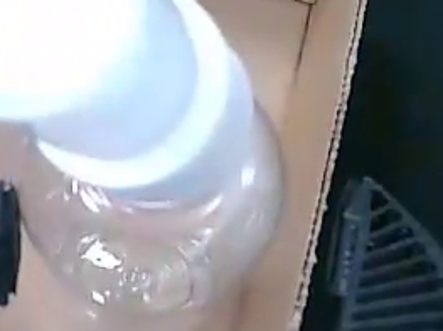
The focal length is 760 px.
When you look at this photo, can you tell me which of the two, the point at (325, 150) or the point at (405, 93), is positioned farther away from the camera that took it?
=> the point at (405, 93)
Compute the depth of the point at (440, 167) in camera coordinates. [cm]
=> 22cm
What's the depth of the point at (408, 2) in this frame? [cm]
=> 23cm
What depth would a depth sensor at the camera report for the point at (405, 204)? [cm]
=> 21cm
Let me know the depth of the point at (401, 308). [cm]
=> 10cm
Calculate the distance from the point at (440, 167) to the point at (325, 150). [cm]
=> 7cm
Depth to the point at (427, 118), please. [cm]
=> 22cm
